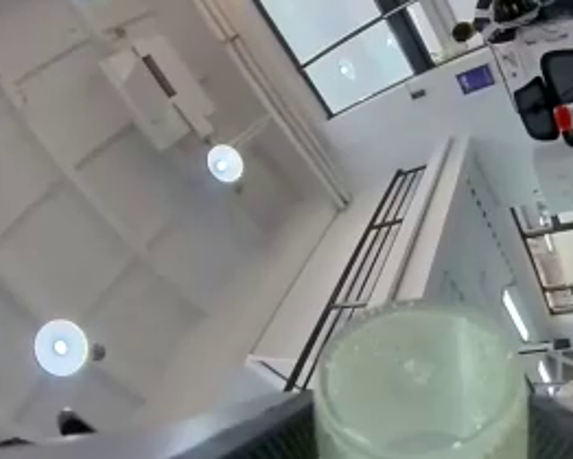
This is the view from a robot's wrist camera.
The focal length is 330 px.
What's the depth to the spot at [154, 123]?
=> 4.38 m
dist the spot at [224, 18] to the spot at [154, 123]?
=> 1.79 m
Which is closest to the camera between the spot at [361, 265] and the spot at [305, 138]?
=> The spot at [361, 265]
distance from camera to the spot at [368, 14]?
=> 3.79 m
